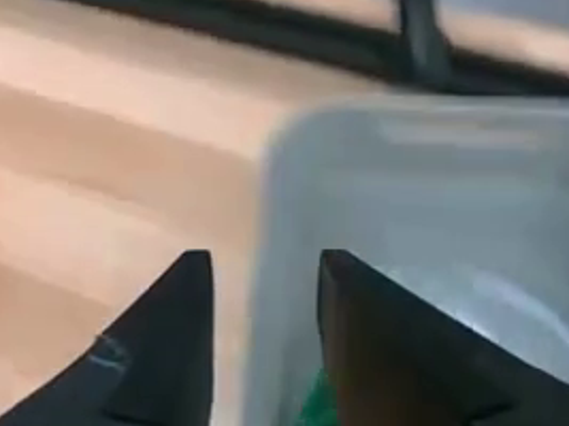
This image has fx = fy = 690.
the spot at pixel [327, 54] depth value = 32.5 centimetres.
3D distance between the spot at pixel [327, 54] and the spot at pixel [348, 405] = 25.3 centimetres.
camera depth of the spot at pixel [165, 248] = 32.6 centimetres.
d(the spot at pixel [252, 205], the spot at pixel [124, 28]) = 11.6 centimetres.
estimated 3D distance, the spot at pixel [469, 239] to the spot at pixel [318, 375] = 8.8 centimetres.
